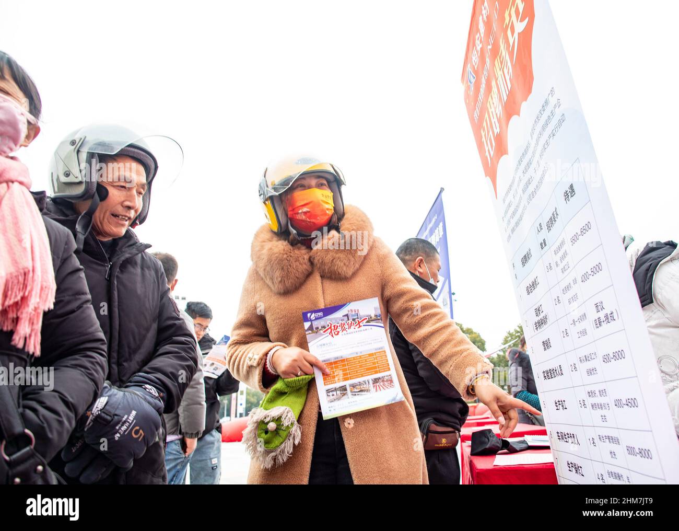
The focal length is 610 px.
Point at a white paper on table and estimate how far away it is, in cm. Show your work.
Position in the image: (522, 459)
Endpoints: (493, 462), (552, 458)
Apparent size = sqrt((552 - 493)^2 + (462 - 458)^2) = 59 px
Actual size: about 21.1 cm
Distance from the camera = focal length * actual size / apparent size = 610 * 21.1 / 59 = 218.2 cm
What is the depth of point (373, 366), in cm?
170.6
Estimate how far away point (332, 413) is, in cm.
164.9
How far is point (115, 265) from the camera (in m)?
1.545
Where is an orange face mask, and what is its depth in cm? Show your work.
Position in the image: (310, 209)
Endpoints: (290, 220), (332, 197)
Apparent size = sqrt((332 - 290)^2 + (220 - 197)^2) = 48 px
Actual size: about 14.7 cm
Distance from the camera = focal length * actual size / apparent size = 610 * 14.7 / 48 = 186.8 cm
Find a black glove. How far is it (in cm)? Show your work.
Position in the image: (116, 430)
Endpoints: (74, 476), (154, 388)
Apparent size = sqrt((154 - 74)^2 + (476 - 388)^2) = 119 px
Actual size: about 27.0 cm
Distance from the camera = focal length * actual size / apparent size = 610 * 27.0 / 119 = 138.4 cm
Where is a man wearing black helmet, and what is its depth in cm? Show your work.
Position in the image: (121, 308)
Endpoints: (104, 128), (137, 481)
Apparent size = sqrt((137 - 104)^2 + (481 - 128)^2) = 355 px
Actual size: about 88.8 cm
Distance from the camera = focal length * actual size / apparent size = 610 * 88.8 / 355 = 152.6 cm
